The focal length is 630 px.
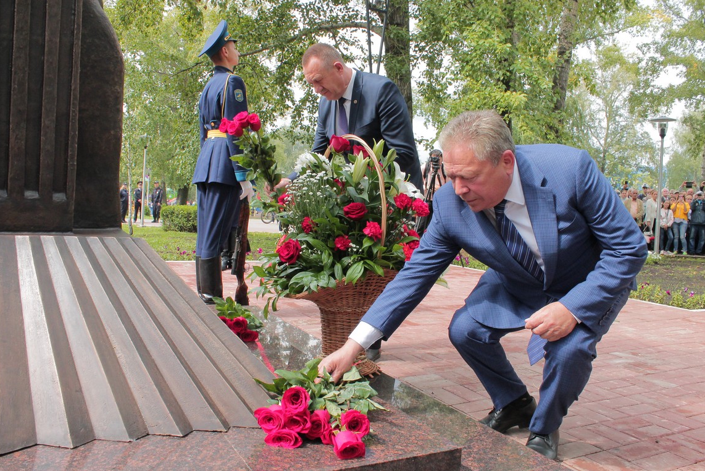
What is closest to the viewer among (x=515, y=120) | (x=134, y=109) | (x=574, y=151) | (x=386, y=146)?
(x=574, y=151)

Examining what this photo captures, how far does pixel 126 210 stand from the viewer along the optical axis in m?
27.7

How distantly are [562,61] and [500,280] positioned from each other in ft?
40.4

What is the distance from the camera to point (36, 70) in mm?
2689

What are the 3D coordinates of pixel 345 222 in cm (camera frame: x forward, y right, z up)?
(317, -4, 6)

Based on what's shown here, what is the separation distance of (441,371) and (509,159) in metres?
2.07

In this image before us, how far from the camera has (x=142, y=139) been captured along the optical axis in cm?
2641

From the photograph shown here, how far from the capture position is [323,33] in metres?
13.5

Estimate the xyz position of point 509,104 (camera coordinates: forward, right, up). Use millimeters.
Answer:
(10802, 2675, 2223)

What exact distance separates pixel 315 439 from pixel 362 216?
1.35 metres

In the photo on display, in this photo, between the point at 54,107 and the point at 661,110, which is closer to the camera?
the point at 54,107

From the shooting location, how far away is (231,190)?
4.59 m

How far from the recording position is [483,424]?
8.61 feet

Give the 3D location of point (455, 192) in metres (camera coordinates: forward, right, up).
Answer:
(2.58, 0.42, 0.17)

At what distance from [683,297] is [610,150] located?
42.2 m

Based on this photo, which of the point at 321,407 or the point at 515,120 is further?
the point at 515,120

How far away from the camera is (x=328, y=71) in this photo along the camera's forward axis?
3.53 metres

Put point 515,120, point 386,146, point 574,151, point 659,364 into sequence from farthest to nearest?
point 515,120 → point 659,364 → point 386,146 → point 574,151

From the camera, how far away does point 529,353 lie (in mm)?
2665

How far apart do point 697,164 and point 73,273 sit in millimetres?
62462

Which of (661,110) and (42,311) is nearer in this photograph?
(42,311)

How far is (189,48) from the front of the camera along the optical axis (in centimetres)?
2454

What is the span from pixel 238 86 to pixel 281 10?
9.31 m
